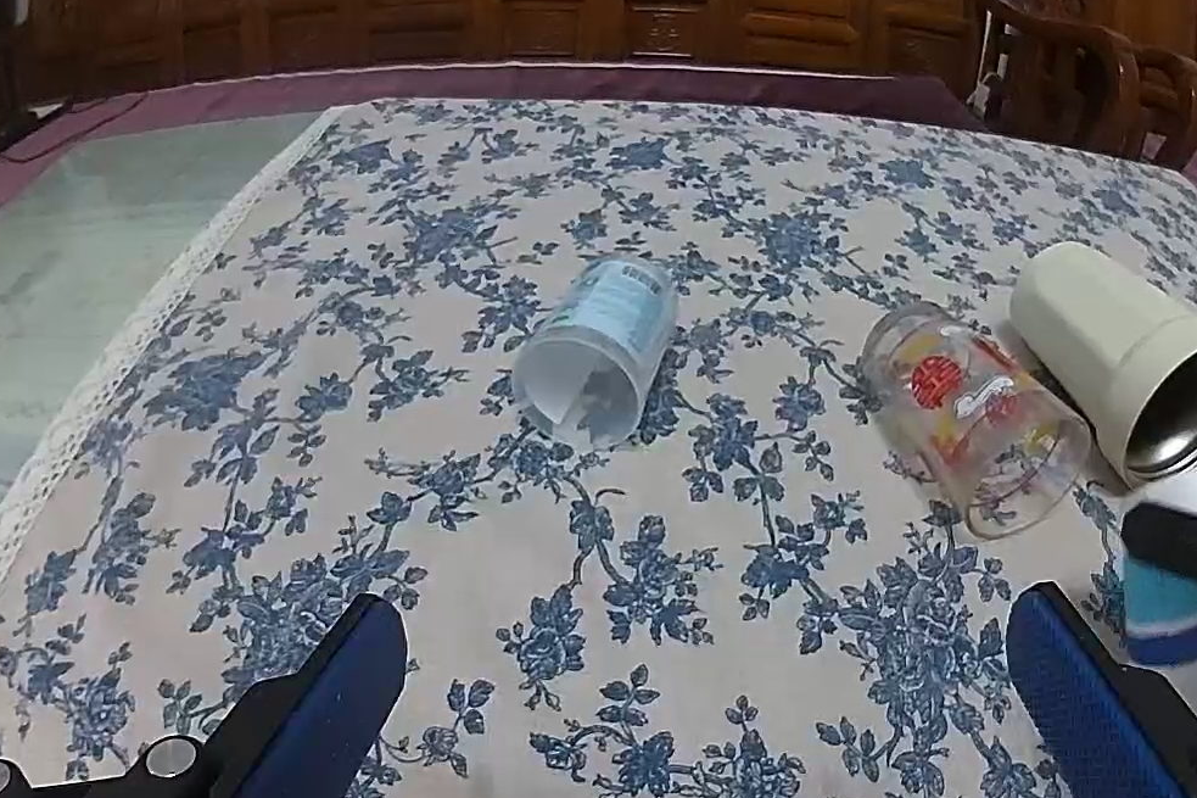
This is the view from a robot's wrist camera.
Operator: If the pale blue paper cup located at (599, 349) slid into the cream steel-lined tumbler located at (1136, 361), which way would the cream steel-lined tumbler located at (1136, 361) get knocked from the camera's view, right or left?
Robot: right
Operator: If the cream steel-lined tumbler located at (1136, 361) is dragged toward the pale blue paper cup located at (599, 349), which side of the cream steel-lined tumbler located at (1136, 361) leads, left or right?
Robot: left
